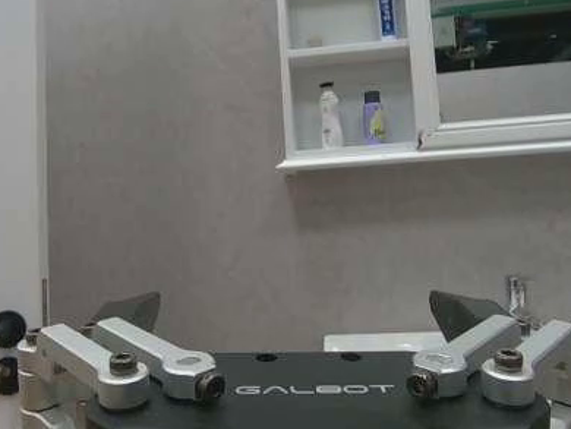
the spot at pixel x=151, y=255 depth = 133.0 cm
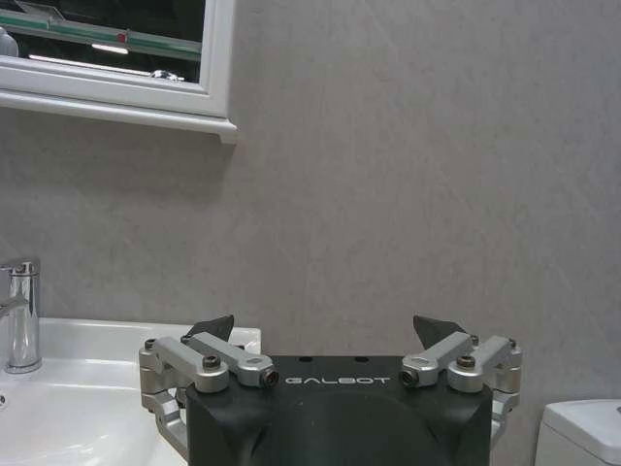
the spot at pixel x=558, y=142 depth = 79.7 cm
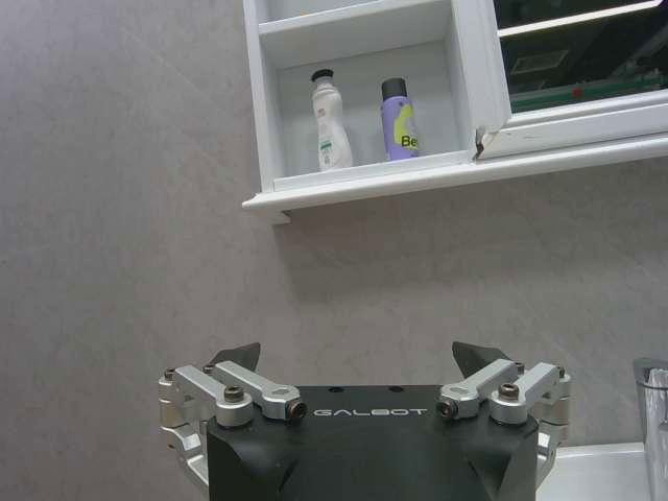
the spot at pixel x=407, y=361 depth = 58.9 cm
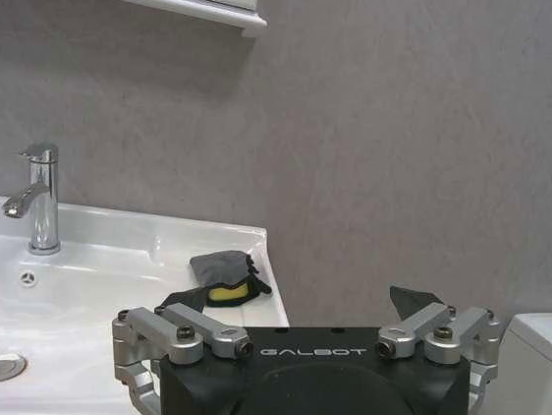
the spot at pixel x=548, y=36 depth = 73.8 cm
